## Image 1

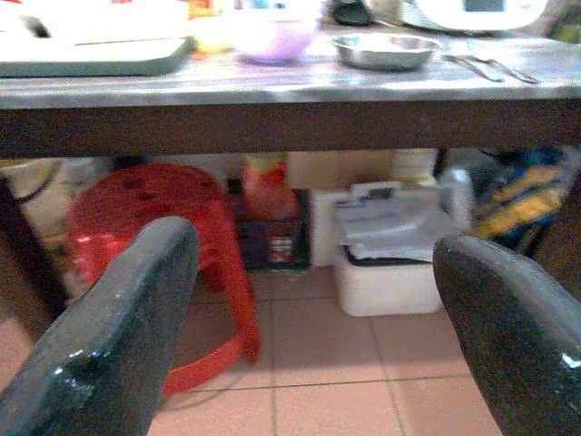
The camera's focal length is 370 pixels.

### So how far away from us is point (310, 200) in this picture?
44.0 inches

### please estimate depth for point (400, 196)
42.7 inches

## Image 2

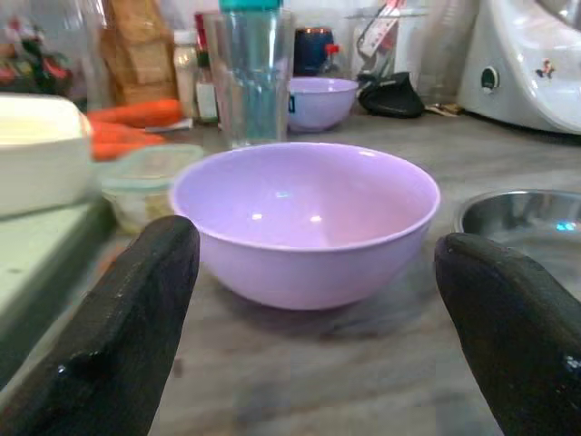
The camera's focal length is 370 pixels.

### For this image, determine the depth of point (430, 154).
17.1 inches

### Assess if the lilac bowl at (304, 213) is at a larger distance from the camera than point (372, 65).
no

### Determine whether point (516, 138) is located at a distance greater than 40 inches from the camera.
no

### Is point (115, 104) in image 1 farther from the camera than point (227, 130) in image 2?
yes

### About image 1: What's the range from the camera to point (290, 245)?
47.4 inches

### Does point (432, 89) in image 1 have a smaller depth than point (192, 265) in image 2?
no

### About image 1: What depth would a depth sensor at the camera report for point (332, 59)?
23.4 inches

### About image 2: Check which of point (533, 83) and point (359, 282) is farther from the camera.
point (533, 83)

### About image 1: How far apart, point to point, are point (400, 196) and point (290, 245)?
14.8 inches

